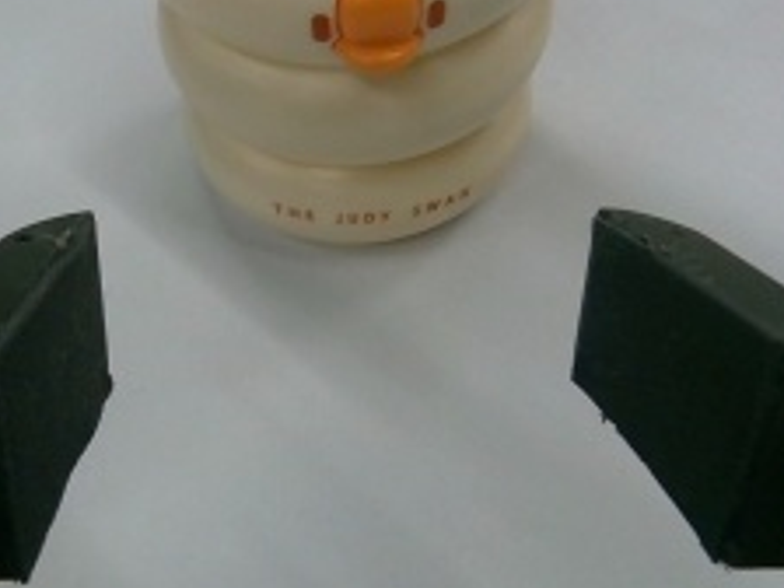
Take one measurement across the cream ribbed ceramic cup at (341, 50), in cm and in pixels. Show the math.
Physical span ~ 9.2 cm
Edges: (166, 50), (540, 50)
Span in pixels = 540 - 166 = 374 px
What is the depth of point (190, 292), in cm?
21.8
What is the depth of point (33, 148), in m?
0.255
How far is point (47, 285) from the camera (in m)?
0.083
